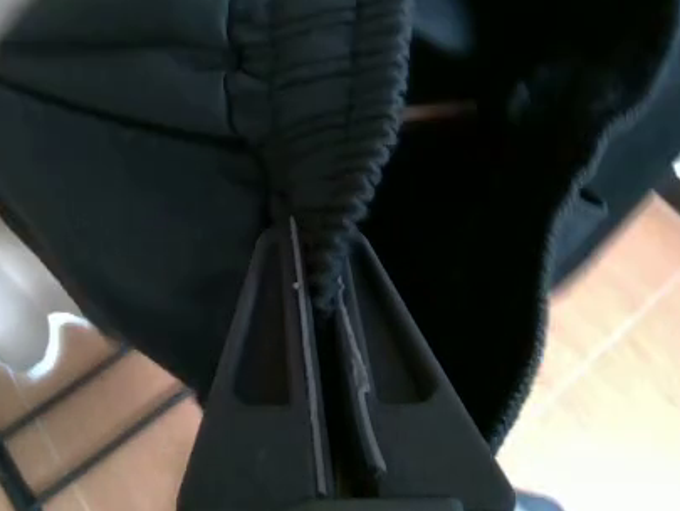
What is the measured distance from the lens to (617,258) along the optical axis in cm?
146.9

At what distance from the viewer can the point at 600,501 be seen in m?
1.192

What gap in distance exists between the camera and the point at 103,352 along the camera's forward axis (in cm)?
117.8

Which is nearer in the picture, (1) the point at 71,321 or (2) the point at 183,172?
(2) the point at 183,172

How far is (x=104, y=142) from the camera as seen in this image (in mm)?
161

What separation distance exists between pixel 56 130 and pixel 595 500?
1.316 meters

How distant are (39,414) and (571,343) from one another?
121.8cm

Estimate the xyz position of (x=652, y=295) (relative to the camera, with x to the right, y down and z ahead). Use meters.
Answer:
(0.754, 0.097, 1.433)

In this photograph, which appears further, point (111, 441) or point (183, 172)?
point (111, 441)

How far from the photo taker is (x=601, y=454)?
123.6cm

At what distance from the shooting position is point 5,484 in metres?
1.019

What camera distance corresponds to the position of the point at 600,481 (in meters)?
1.210

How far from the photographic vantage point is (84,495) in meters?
1.050

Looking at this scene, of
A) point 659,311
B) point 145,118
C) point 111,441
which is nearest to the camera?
point 145,118

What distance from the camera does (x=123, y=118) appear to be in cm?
15.8

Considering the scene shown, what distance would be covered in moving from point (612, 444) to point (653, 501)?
12.8 cm

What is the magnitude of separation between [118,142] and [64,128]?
21 millimetres

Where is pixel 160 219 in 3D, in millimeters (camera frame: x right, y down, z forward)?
(-55, -11, 160)

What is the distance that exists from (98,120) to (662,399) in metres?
1.445

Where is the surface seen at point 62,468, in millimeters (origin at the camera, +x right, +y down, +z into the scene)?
(-579, 444, 1065)

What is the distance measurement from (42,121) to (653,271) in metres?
1.568

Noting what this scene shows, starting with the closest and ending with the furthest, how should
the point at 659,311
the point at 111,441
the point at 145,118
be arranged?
the point at 145,118 → the point at 111,441 → the point at 659,311

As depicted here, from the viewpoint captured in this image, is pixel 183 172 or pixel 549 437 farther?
pixel 549 437
